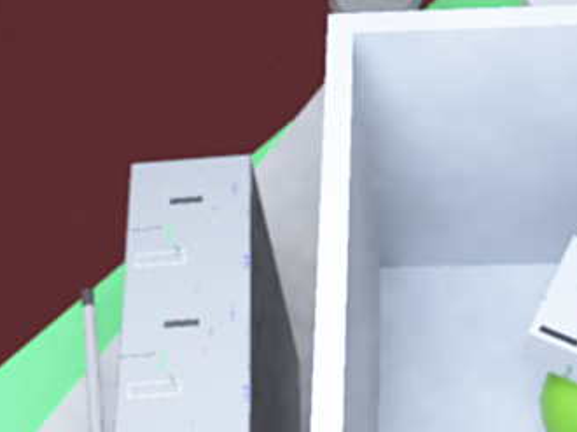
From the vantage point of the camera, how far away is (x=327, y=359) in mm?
562

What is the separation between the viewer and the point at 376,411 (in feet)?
2.514

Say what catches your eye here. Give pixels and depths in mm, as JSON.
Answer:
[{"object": "pen", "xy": [93, 382], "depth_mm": 810}]

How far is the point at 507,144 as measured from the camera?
724mm

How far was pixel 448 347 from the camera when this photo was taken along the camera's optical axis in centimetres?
80.1

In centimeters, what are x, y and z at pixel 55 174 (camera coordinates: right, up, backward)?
(-33.0, 6.0, -197.8)

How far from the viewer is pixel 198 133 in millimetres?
1987

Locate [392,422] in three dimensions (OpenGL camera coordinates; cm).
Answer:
(5.8, -11.5, -78.0)

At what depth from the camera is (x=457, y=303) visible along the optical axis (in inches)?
32.12

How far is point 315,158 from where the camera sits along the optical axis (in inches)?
34.96

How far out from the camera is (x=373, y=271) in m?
0.766
